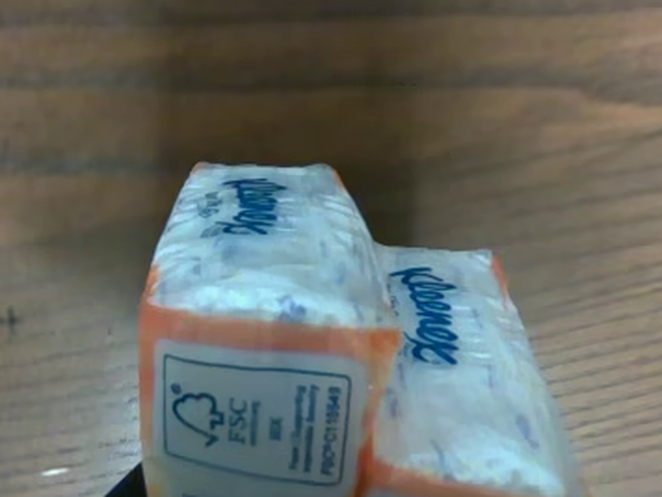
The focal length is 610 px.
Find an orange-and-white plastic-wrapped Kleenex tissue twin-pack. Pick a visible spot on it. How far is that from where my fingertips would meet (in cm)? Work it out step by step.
Where the fingertips would meet: pixel (329, 438), depth ≈ 9.5 cm
Orange-and-white plastic-wrapped Kleenex tissue twin-pack: pixel (270, 335), depth ≈ 5.8 cm
Ahead = object depth − fingertip depth = 5.8 − 9.5 = -3.7 cm
Right of the fingertips ≈ -0.5 cm
Down from the fingertips ≈ -2.3 cm
Distance = √(ahead² + right² + down²) = √((-3.7)² + (-0.5)² + (-2.3)²) = 4.4 cm
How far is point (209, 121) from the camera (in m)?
0.124
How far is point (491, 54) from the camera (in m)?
0.127
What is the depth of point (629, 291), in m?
0.136
